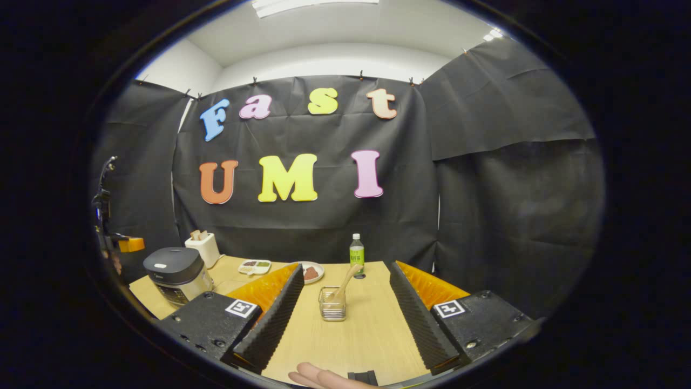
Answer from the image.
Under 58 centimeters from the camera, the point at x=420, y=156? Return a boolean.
false

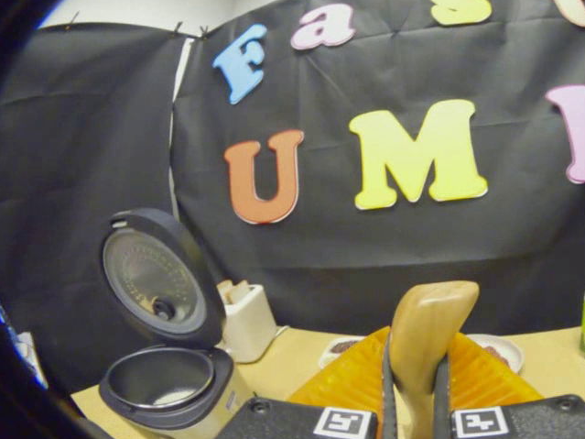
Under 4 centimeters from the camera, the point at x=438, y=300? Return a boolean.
false

